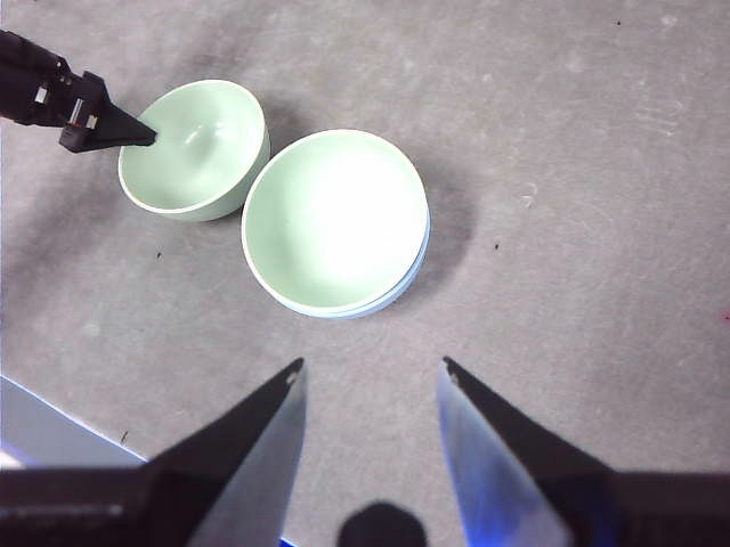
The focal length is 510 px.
As for point <550, 23> and point <713, 432>, the farther away is point <550, 23>.
Measured from the camera, point <419, 361> is 15 inches away.
The distance from the camera to point <418, 288> is 16 inches.
In camera coordinates, point <587, 316> has a depth of 14 inches.
Measured from the camera, the closer of point <622, 227> and point <597, 60> is point <622, 227>.
A straight line from point <419, 361> to point <597, 60> would be 12 inches long.
